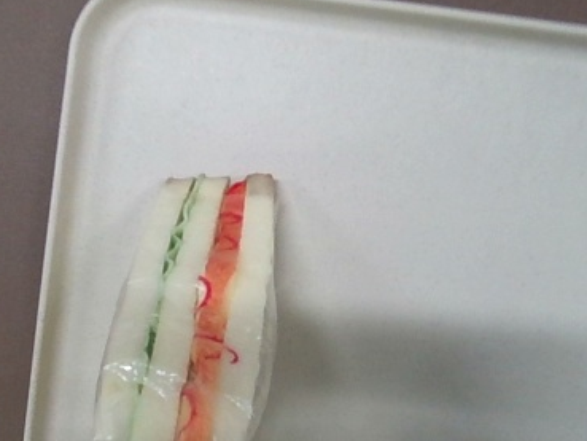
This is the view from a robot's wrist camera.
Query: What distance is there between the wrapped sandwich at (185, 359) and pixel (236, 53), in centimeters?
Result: 13.0 cm
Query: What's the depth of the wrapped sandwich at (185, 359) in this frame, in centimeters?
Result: 19.5 cm
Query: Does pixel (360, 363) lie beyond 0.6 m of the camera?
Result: no
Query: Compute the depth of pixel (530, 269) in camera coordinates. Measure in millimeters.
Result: 259 mm
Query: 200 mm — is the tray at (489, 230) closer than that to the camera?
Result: no
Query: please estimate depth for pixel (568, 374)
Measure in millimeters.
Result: 260 mm
